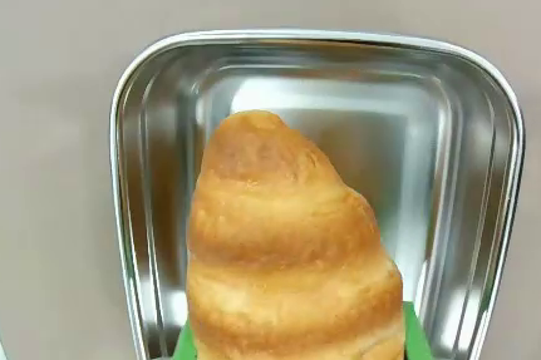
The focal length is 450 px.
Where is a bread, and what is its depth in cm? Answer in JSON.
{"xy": [295, 289], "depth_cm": 9.7}
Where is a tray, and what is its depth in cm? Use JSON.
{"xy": [416, 119], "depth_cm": 17.5}
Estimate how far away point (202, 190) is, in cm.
10.5
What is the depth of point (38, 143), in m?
0.200
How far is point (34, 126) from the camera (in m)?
0.198
